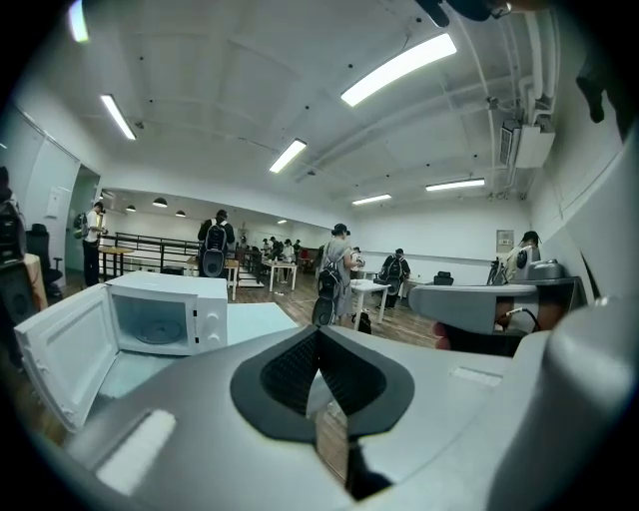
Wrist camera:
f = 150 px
[request] Say which is nearer to the lens: point x=218, y=194 or point x=349, y=126.
[reply] point x=349, y=126
[request] What's the spatial distance between point x=218, y=194 and point x=349, y=126? (Unit: m) Round it.
[reply] 3.4 m
[request] Which is nearer to the camera, would you say: point x=322, y=222 or point x=264, y=182?
[reply] point x=264, y=182
